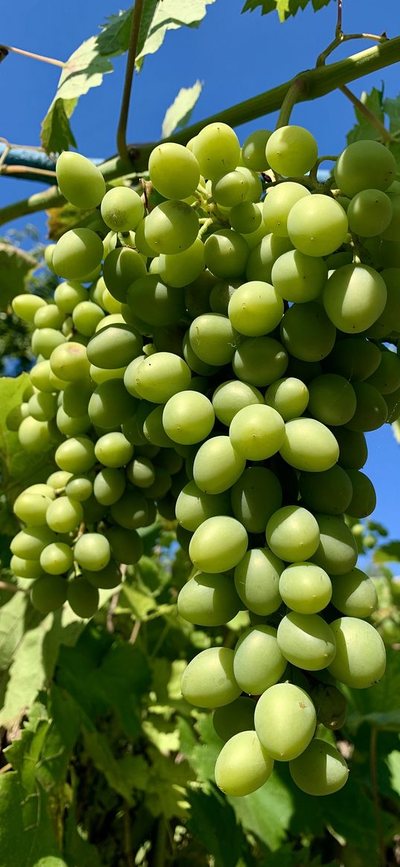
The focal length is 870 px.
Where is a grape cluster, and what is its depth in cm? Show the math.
Pixel: (227, 420)
Edge pixels: (206, 129), (243, 794)
Size in the image = √((243 - 206)² + (794 - 129)²) = 666 px
Actual size ≈ 20.5 cm
Depth = focal length · actual size / size in the image = 870 · 20.5 / 666 = 26.8 cm
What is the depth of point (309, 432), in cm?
24.9
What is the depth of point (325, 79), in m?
0.33
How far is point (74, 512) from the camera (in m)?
0.32
